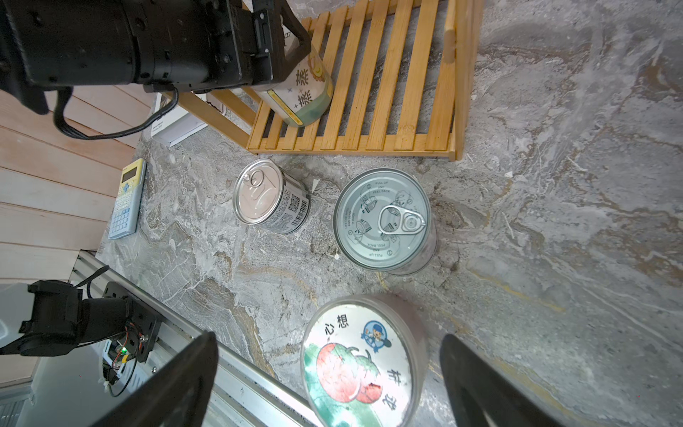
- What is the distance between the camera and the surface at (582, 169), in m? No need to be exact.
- approx. 0.20 m
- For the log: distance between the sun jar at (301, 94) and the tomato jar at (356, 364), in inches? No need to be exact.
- approx. 10 in
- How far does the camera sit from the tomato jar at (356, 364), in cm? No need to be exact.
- approx. 16 cm
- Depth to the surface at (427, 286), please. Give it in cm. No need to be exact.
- approx. 23 cm
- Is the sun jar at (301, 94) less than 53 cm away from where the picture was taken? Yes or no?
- yes
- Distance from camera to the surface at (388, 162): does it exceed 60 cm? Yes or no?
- no
